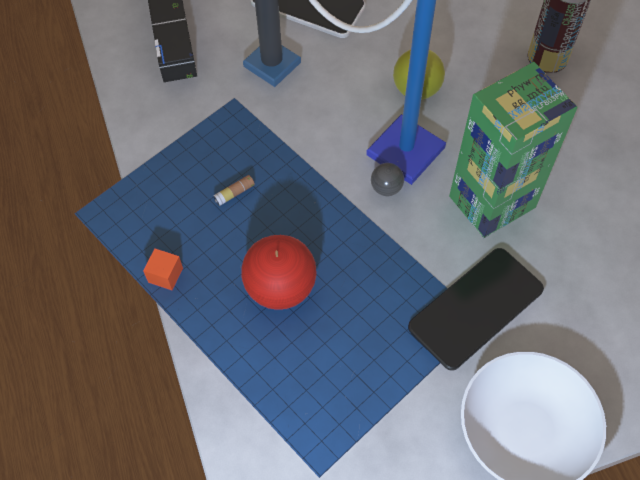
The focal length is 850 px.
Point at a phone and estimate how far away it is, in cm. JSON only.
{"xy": [475, 308], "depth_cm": 94.1}
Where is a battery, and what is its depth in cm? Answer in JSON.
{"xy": [234, 190], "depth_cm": 101.2}
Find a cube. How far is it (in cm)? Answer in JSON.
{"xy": [163, 269], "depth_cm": 94.4}
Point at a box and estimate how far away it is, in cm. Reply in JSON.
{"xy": [510, 147], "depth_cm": 83.5}
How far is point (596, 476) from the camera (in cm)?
177.2
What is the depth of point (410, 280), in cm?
96.8
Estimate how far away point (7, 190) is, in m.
2.122
